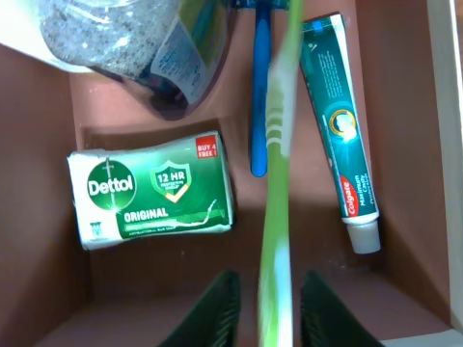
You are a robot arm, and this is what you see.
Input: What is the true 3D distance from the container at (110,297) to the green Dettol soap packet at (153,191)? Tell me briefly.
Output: roughly 8.6 centimeters
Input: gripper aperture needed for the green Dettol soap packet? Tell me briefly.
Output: 4.6 centimeters wide.
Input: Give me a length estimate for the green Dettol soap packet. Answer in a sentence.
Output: I make the green Dettol soap packet about 8.4 centimeters.
